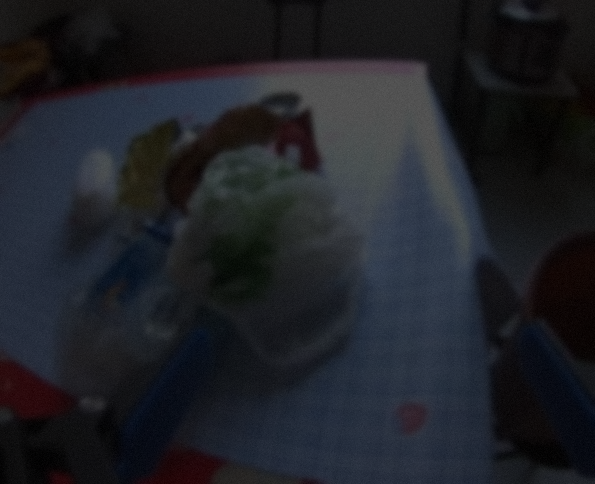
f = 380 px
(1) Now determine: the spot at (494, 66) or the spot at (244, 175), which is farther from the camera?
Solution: spot at (494, 66)
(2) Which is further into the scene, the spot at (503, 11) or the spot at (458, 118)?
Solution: spot at (458, 118)
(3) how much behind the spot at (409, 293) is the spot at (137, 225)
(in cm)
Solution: 9.3
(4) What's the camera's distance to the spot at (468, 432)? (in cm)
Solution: 23.2
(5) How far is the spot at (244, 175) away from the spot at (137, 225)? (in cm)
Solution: 17.3
